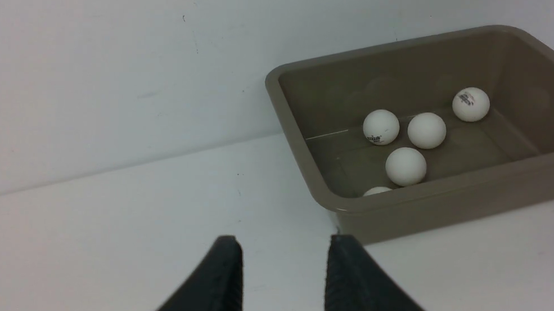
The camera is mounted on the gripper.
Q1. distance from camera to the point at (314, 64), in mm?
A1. About 534 mm from the camera.

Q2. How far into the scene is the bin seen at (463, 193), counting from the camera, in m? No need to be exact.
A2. 0.42 m or so.

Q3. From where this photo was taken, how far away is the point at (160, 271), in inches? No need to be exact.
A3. The camera is 18 in from the point at (160, 271).

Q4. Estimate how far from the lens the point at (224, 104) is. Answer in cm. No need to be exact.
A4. The point at (224, 104) sits about 56 cm away.

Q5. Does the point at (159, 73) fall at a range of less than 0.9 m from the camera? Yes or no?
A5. yes

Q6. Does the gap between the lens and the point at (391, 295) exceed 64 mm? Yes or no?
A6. yes

